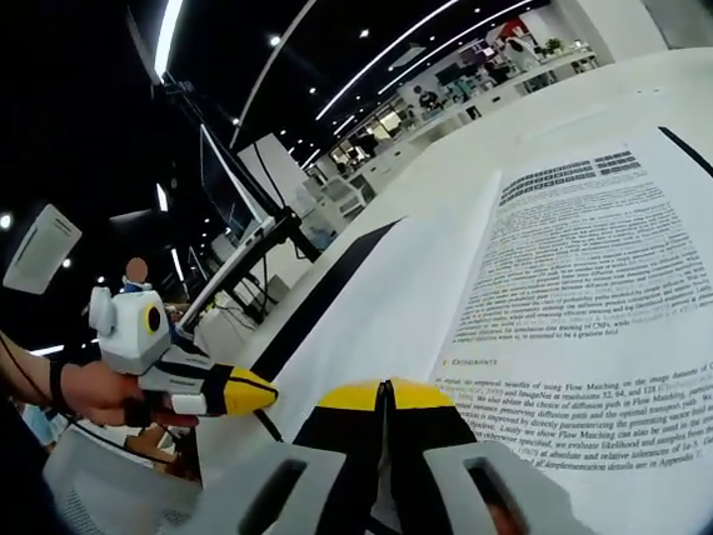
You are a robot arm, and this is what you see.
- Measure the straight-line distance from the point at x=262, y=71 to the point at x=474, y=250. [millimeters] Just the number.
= 3743
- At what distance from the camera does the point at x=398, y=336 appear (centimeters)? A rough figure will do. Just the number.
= 16
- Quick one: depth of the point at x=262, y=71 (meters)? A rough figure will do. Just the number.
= 2.59
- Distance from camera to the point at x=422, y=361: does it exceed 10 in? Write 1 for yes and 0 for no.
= 0
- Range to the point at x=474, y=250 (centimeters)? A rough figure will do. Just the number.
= 18
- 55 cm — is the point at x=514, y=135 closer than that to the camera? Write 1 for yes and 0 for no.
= 1
